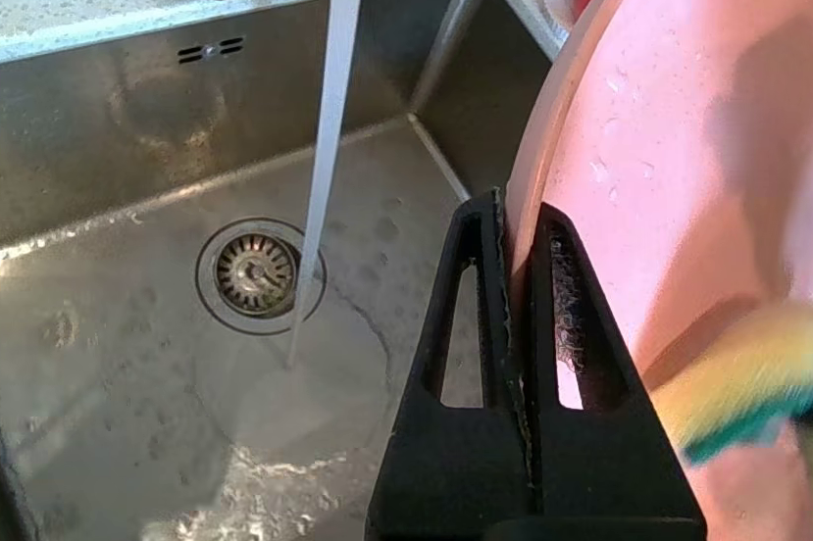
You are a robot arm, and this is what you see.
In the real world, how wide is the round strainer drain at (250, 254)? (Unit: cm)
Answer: 8.8 cm.
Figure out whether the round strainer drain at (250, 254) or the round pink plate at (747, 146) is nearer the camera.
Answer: The round pink plate.
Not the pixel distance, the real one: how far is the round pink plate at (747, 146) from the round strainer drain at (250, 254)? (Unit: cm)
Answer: 46.7 cm.
